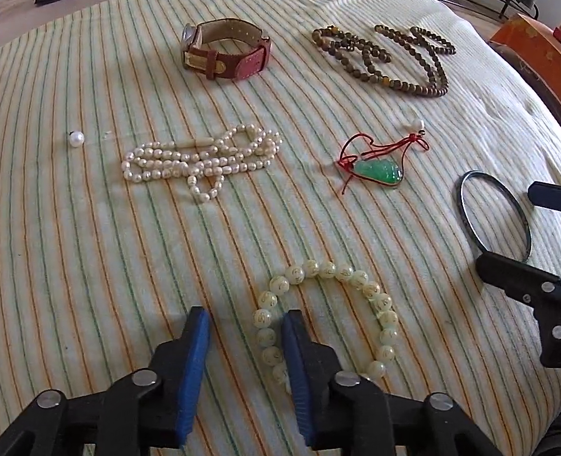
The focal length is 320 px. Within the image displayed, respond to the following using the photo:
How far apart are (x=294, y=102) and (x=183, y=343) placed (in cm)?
14.8

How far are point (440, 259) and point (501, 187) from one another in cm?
9.7

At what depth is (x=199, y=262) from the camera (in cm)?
12.6

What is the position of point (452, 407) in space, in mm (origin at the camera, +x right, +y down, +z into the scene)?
(47, 46, 65)

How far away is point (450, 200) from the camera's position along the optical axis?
17.1cm

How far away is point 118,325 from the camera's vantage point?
10.9 centimetres

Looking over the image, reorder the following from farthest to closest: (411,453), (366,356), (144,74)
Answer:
1. (144,74)
2. (366,356)
3. (411,453)

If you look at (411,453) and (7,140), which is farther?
(7,140)

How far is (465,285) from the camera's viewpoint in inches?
5.74

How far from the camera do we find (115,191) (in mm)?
133

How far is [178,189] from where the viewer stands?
0.458 ft

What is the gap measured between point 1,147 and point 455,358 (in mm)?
277

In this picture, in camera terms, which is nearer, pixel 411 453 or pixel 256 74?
pixel 411 453

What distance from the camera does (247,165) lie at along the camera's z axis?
0.151m

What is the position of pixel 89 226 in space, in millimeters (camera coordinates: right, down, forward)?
(-85, -1, 124)

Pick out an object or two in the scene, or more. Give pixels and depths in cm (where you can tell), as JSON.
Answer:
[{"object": "red-strapped watch", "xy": [226, 49]}, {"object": "pale cream bead bracelet", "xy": [375, 299]}, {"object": "loose pearl", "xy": [75, 137], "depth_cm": 13.7}, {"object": "striped cloth", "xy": [35, 273], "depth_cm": 10.9}, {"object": "pearl necklace", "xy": [201, 157]}]

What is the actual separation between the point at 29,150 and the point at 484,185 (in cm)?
28.7

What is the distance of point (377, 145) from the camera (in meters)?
0.177
